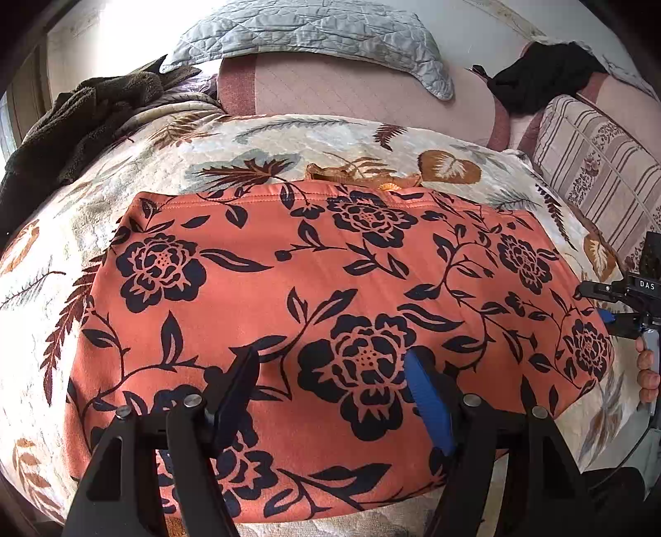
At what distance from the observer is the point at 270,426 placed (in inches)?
4.08

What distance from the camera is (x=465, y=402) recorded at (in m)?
0.07

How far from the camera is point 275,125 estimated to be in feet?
1.23

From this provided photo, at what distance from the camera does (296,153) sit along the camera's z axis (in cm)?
31.1

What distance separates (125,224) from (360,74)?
0.53 m

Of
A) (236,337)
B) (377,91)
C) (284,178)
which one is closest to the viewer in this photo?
(236,337)

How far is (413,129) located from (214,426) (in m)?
0.60

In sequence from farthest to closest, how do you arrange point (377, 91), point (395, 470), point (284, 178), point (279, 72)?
point (377, 91)
point (279, 72)
point (284, 178)
point (395, 470)

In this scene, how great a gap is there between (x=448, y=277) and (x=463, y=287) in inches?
0.56

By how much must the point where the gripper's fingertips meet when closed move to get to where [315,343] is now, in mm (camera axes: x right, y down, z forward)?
(-7, -3, 4)

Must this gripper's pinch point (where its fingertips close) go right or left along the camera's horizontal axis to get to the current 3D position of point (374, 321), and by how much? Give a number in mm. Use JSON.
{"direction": "right", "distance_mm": 27}

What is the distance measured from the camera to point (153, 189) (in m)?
0.24

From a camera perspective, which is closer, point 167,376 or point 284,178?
point 167,376

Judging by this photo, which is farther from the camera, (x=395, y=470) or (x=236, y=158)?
(x=236, y=158)

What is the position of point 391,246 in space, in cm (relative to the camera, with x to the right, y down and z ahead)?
(4.8, -2.9, 18.8)

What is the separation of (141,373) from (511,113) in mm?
935

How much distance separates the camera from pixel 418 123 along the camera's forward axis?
49.1 cm

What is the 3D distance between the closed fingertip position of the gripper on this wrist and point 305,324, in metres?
0.02

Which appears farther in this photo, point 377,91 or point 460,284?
point 377,91

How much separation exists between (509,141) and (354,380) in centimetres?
84.1

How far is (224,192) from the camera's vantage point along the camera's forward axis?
204mm

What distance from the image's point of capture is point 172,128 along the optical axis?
0.33 m

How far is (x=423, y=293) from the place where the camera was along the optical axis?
0.535 ft

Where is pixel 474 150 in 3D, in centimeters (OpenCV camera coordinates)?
(33.7, -31.2, 46.0)

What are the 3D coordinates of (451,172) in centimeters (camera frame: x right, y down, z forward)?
(19.9, -18.3, 35.1)

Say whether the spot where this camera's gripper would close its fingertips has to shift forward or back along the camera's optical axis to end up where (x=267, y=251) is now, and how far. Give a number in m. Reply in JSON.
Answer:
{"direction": "forward", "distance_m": 0.038}

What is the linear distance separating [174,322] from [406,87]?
24.18 inches
